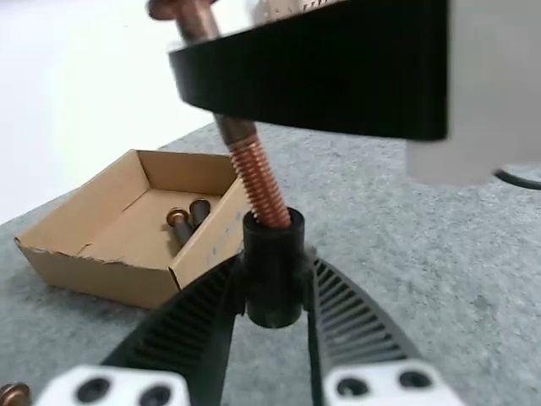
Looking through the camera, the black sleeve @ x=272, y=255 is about 11.2 cm away.
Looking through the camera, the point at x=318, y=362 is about 8.1 cm away.
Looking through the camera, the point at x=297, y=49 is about 7.0 cm away.
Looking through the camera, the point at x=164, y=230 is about 36.3 cm away.
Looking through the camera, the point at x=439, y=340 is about 23.0 cm away.
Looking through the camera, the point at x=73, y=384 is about 6.7 cm away.
